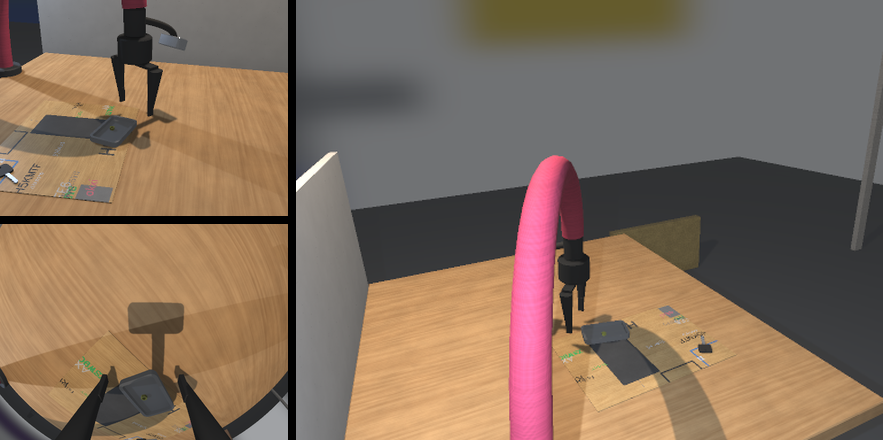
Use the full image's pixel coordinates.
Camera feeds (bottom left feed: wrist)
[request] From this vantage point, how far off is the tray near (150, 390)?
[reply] I'd say 18.4 cm.
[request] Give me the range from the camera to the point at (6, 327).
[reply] 14.7 cm or so.
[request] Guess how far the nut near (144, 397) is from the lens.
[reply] About 18.2 cm from the camera.
